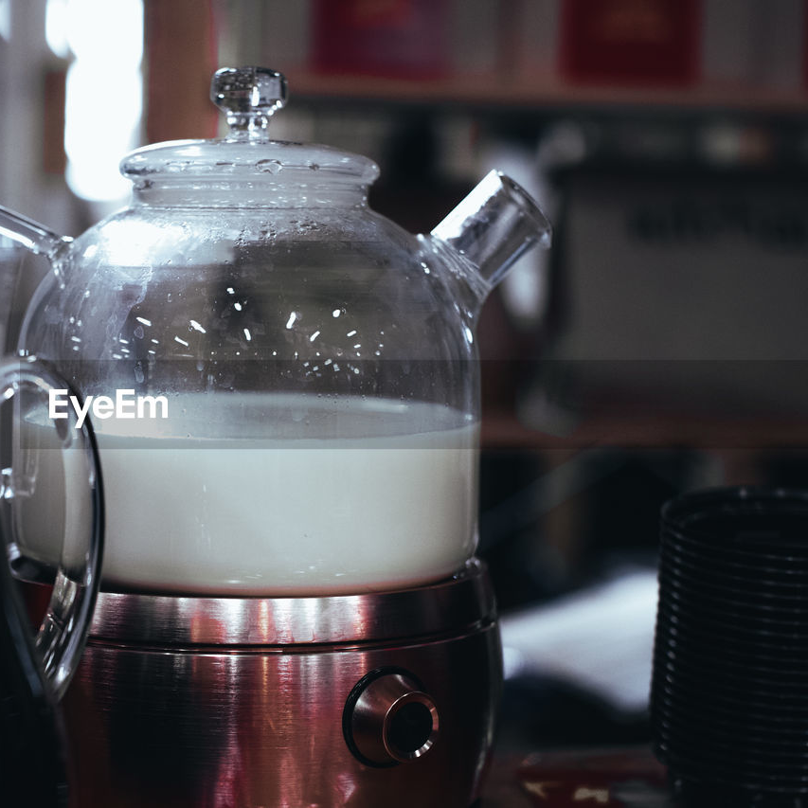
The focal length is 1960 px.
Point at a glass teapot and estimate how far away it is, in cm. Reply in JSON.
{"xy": [271, 359], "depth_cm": 58.6}
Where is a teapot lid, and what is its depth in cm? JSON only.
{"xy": [248, 145], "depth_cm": 60.9}
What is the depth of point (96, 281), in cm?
61.2
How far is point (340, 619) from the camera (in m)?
0.562
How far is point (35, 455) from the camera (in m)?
0.606
